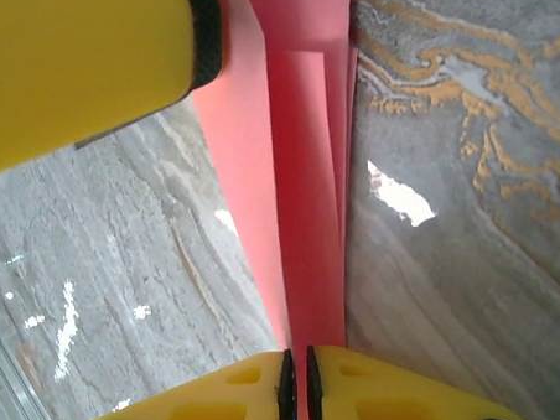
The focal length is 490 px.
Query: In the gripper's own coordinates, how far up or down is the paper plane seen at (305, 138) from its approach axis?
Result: 44 mm up
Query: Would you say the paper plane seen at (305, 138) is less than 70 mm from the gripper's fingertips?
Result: yes
